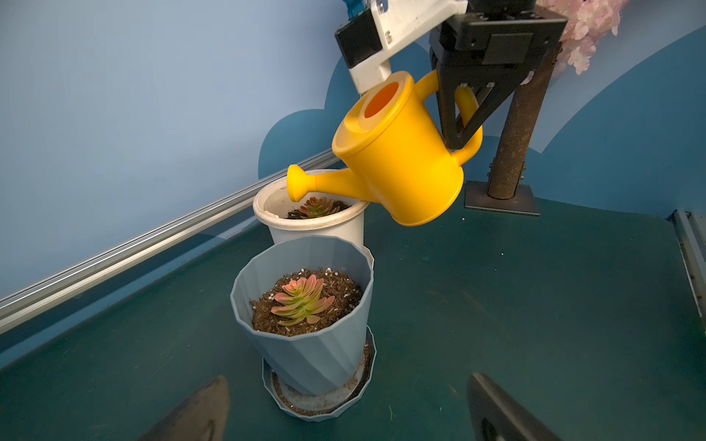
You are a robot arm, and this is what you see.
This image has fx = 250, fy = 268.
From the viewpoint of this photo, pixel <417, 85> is 21 centimetres away.
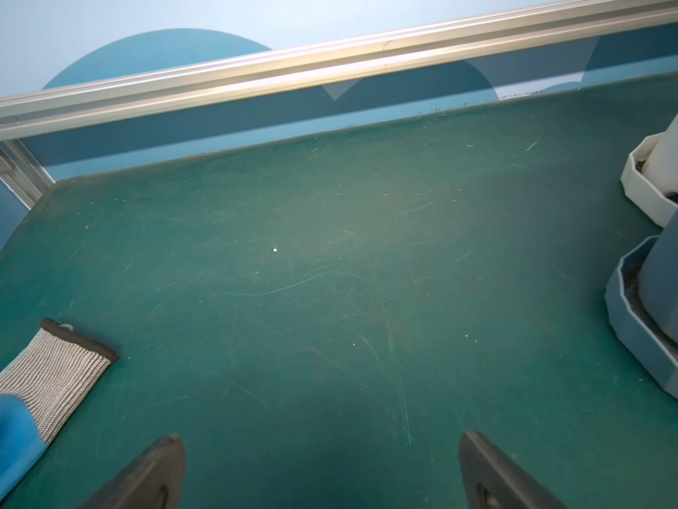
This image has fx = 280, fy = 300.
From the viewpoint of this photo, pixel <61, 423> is 16 centimetres away.
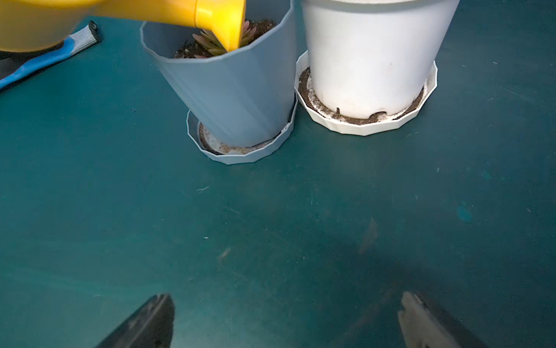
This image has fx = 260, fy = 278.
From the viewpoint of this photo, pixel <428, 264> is 22 centimetres away.
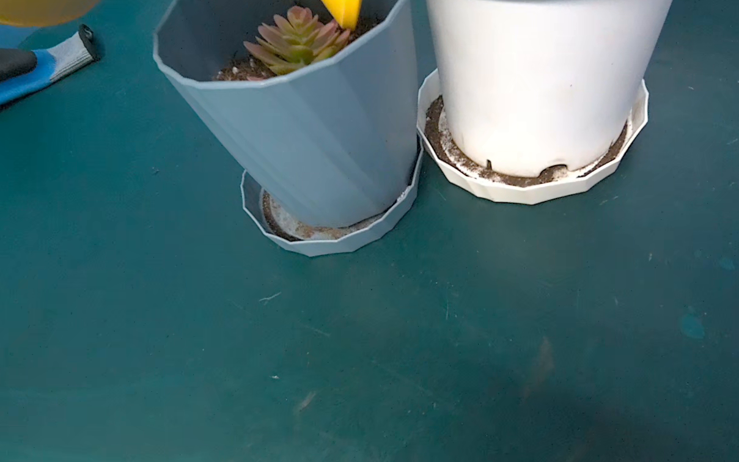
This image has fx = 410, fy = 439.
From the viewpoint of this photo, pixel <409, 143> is 27 centimetres away.
